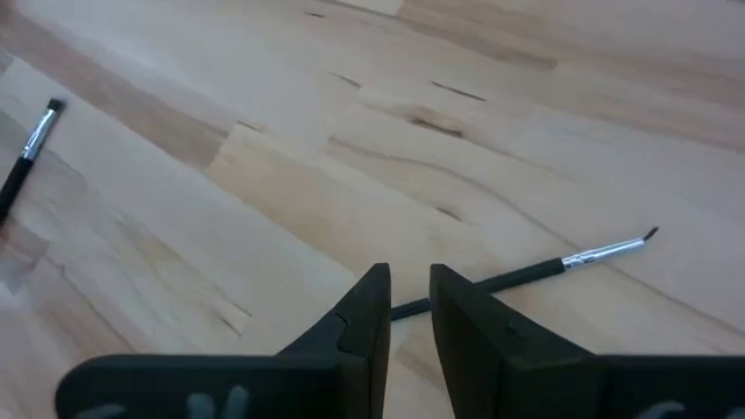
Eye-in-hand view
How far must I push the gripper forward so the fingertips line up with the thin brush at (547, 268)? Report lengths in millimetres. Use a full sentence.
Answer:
The forward distance from the fingertips along the gripper's pointing direction to the thin brush at (547, 268) is 34 mm.
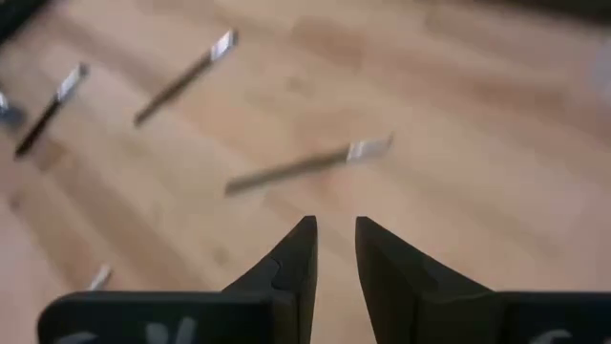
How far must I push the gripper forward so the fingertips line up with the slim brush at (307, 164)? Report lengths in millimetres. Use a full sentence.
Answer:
The forward distance from the fingertips along the gripper's pointing direction to the slim brush at (307, 164) is 138 mm.
